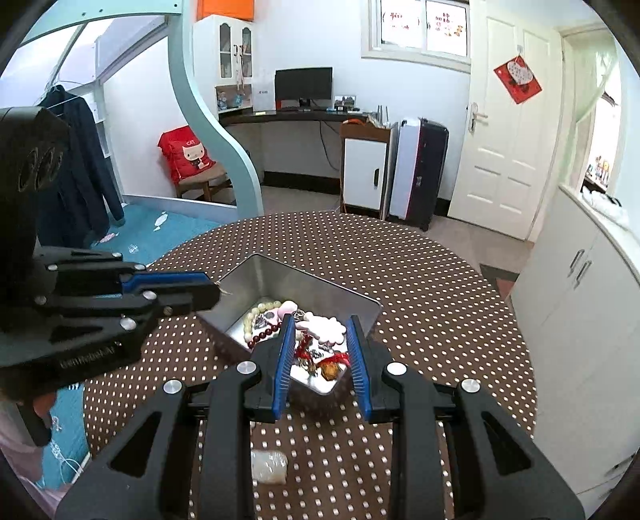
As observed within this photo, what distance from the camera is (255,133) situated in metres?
2.211

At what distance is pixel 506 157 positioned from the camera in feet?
4.629

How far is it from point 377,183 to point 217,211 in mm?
1024

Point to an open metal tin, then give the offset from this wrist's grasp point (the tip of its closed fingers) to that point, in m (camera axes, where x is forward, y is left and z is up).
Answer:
[280, 276], offset (0.129, 0.042, 0.021)

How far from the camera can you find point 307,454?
15.8 centimetres

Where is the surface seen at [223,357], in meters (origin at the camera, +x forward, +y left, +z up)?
(0.232, 0.101, -0.101)

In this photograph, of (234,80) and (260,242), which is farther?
(234,80)

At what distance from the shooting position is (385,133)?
4.271 ft

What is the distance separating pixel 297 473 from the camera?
14.3cm

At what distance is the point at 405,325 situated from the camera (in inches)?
10.36

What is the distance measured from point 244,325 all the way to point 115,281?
162 mm

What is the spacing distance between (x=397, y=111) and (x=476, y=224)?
3.887 feet

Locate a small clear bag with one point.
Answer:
[269,466]

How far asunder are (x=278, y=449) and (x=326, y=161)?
2.310m

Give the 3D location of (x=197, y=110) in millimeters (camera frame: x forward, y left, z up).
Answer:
(677, 430, 534)

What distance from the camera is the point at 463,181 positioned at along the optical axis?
171.2 centimetres

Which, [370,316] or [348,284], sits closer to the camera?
[370,316]

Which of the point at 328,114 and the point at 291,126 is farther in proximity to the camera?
the point at 291,126

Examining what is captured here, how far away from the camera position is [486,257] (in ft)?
4.979
